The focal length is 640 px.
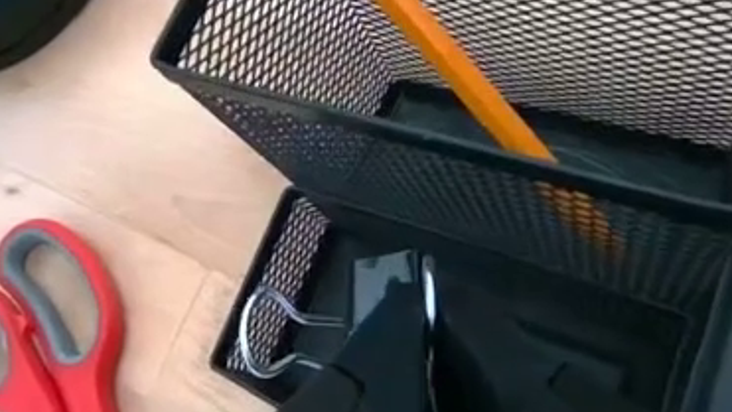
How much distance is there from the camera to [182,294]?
8.53 inches

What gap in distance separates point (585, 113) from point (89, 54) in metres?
0.20

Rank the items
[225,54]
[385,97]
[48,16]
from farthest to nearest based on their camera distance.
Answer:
[48,16]
[385,97]
[225,54]

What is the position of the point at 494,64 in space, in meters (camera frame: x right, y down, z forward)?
(0.035, -0.039, 0.176)

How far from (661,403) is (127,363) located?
0.16 m

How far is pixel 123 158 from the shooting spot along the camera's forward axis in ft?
0.81

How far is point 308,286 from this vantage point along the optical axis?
0.629 ft

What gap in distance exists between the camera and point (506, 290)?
0.573ft

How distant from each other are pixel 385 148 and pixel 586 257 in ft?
0.17

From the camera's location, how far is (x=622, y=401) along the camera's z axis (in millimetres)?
66

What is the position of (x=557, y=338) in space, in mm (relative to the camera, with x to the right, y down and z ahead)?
(51, 35, 171)

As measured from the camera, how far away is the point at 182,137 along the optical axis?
240 millimetres

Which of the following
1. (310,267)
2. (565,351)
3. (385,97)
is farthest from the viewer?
(385,97)

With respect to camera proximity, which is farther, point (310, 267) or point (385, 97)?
point (385, 97)

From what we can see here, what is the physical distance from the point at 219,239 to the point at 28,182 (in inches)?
3.81

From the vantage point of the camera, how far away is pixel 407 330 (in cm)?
8.5

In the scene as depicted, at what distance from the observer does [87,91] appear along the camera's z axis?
10.41 inches

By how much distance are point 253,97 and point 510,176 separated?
4.6 centimetres

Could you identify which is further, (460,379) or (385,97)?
(385,97)

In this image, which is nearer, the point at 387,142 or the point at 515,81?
the point at 387,142

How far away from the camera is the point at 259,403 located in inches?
7.72

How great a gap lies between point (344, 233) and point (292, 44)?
66 mm

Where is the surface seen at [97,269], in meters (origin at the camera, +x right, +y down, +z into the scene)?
(-0.094, 0.022, 0.223)
